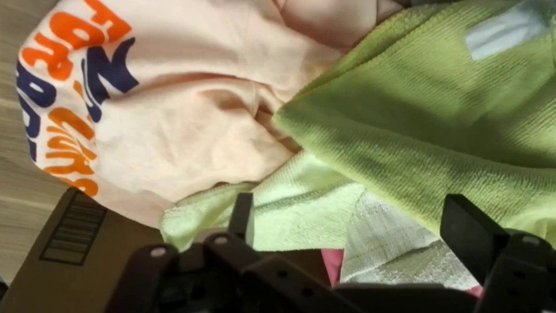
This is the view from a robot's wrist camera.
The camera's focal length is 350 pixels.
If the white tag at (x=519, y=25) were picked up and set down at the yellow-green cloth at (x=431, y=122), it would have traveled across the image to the left.
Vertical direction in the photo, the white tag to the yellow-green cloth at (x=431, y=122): down.
